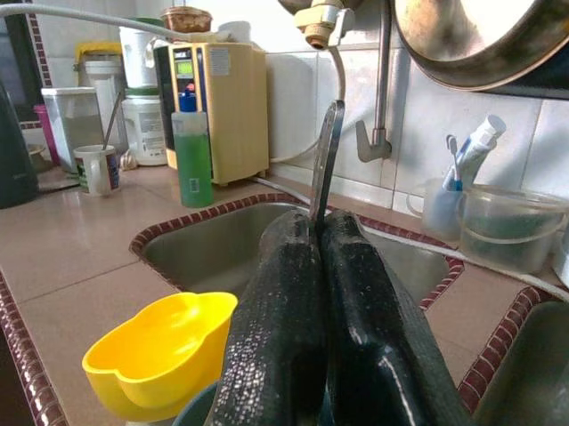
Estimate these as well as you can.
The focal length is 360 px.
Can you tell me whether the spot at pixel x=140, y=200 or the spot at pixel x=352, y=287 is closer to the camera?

spot at pixel x=352, y=287

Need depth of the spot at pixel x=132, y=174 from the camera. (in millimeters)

886

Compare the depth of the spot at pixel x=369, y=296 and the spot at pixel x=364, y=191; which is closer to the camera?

spot at pixel x=369, y=296

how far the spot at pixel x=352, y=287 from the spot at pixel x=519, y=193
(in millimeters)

507

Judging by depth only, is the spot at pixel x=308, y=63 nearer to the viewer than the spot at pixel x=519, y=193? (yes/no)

No.

